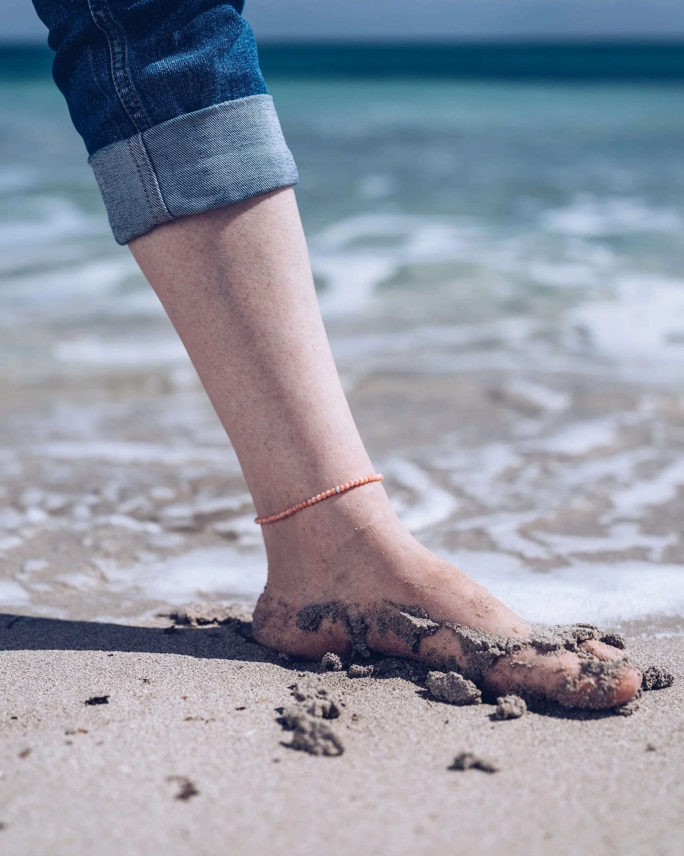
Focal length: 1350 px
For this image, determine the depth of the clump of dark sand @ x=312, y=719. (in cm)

approximately 76 cm

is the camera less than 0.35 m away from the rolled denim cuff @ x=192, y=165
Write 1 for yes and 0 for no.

0

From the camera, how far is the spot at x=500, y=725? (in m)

approximately 0.77 m

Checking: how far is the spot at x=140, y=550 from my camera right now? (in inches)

approximately 44 in

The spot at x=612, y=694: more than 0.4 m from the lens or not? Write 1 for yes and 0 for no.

1

